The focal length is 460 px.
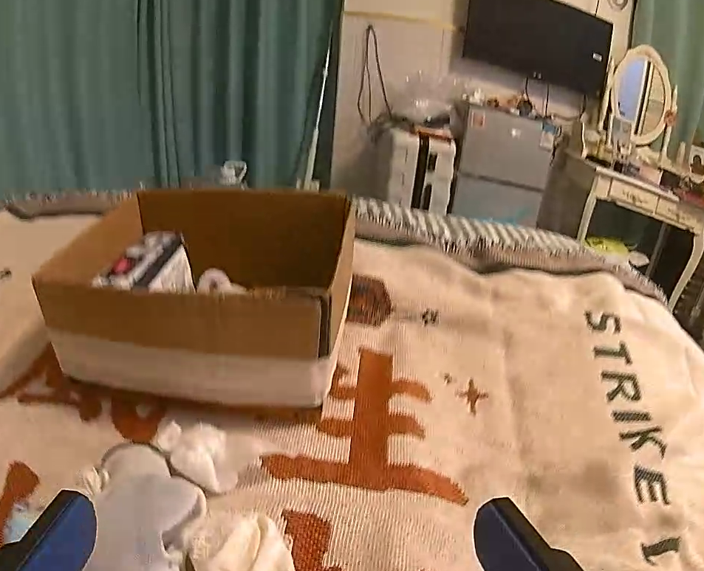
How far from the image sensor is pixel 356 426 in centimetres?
32.5

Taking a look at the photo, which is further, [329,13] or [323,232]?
[329,13]

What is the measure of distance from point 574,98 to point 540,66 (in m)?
0.243

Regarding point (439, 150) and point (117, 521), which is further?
point (439, 150)

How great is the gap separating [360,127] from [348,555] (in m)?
2.102

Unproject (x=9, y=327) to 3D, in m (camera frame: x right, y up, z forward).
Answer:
(-0.351, -0.030, 0.375)

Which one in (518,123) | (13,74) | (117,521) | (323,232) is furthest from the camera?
(518,123)

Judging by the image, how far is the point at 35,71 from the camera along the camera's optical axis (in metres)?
1.109

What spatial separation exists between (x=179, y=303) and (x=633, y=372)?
40.1cm

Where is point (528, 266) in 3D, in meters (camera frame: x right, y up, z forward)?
(0.233, 0.031, 0.571)

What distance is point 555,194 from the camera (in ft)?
6.630

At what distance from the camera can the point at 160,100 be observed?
199.8cm

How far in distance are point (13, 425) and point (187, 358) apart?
0.555 ft

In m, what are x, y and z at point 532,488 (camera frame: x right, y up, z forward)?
(0.136, -0.139, 0.288)

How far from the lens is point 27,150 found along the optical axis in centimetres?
115.8

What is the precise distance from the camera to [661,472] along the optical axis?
0.925 ft

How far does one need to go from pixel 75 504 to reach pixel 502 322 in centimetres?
42.1

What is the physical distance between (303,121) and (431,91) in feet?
2.147

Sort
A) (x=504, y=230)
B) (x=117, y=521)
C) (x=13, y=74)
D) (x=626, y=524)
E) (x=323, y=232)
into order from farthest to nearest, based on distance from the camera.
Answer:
(x=13, y=74)
(x=504, y=230)
(x=323, y=232)
(x=626, y=524)
(x=117, y=521)

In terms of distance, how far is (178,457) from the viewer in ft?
0.821

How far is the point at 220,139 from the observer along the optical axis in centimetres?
218.3

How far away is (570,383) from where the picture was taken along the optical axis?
1.213ft

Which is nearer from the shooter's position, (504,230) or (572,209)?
(504,230)
